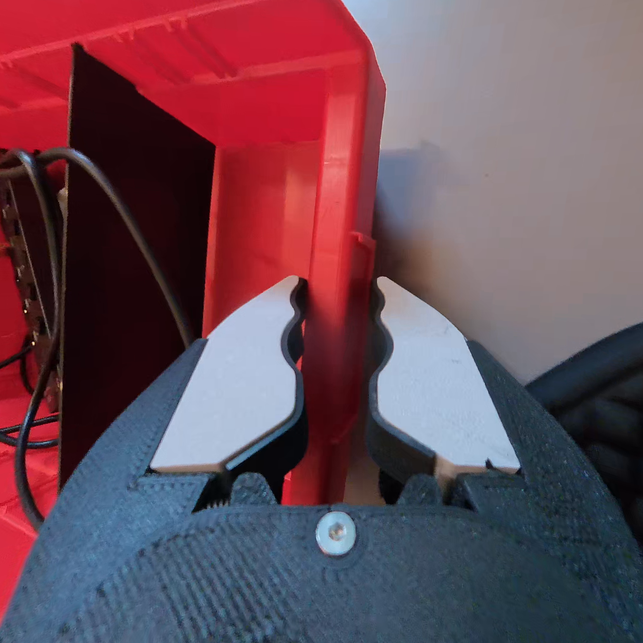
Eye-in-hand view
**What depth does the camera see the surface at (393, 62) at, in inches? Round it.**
6 in

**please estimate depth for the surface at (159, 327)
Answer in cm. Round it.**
17 cm

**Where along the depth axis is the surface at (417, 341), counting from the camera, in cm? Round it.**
9 cm

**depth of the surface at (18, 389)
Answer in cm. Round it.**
27 cm

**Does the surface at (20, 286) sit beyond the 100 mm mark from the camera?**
yep

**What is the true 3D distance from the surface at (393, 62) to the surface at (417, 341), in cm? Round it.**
14 cm

